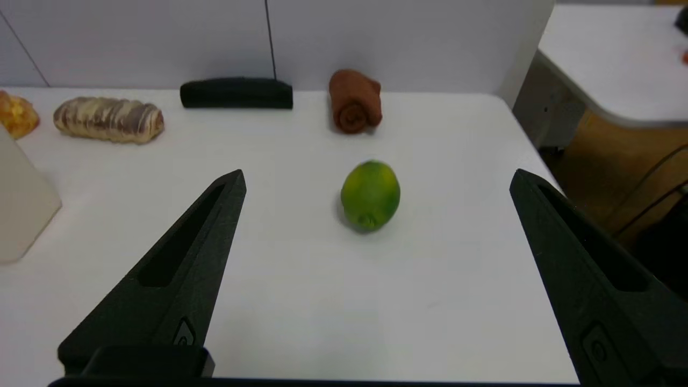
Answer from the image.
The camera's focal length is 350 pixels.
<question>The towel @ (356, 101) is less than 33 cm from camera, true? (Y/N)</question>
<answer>N</answer>
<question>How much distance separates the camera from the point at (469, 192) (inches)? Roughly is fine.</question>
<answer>18 in</answer>
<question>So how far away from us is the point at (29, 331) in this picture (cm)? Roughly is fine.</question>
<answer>31 cm</answer>
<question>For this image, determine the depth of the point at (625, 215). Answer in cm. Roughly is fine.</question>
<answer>150 cm</answer>
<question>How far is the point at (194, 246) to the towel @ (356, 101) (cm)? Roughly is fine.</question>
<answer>43 cm</answer>
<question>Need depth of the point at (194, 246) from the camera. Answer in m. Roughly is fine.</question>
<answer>0.08 m</answer>
